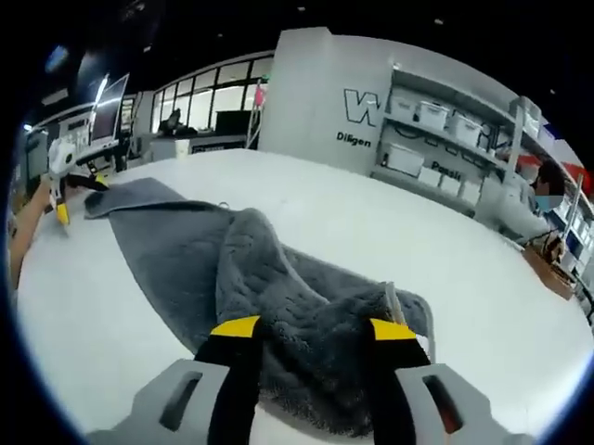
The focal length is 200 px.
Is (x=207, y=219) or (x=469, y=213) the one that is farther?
(x=469, y=213)

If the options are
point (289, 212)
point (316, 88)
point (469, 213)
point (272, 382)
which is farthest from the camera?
point (316, 88)

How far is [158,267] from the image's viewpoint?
17.1 cm

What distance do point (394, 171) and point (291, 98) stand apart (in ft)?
5.737

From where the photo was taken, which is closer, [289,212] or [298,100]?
[289,212]

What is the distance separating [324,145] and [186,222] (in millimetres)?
2556

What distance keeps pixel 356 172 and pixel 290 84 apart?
5.283ft

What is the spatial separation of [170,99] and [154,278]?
6.767 metres

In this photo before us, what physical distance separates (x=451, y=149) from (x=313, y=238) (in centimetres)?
254.2

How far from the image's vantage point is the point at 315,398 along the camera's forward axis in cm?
9.0

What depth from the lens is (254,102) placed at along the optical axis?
2242 millimetres

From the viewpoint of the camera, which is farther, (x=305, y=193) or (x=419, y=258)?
(x=305, y=193)

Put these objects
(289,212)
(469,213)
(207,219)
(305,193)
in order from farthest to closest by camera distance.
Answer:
(469,213)
(305,193)
(289,212)
(207,219)

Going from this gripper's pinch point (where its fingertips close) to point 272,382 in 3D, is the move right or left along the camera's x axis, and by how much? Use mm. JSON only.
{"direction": "left", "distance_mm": 34}

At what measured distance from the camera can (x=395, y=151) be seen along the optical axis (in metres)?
1.830

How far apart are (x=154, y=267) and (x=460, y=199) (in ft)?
7.736

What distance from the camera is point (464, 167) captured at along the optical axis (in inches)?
70.82

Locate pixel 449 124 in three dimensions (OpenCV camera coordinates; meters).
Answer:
(1.435, -1.076, 1.373)

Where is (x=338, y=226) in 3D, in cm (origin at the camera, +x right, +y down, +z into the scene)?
(5.7, -0.8, 35.8)

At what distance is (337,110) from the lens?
2228 millimetres

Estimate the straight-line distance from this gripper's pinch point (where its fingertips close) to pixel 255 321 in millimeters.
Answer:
50

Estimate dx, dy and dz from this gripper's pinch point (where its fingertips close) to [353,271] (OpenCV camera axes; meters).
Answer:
(0.048, -0.003, 0.119)

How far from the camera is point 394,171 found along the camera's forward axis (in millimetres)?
1832

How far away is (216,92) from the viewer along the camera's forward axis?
3288mm

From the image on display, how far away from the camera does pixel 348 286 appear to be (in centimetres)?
21.0

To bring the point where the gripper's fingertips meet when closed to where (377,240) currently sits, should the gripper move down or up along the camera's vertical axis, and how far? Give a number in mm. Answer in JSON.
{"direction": "up", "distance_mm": 38}

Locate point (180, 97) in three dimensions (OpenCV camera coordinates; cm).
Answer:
(-356.4, -375.8, 368.7)
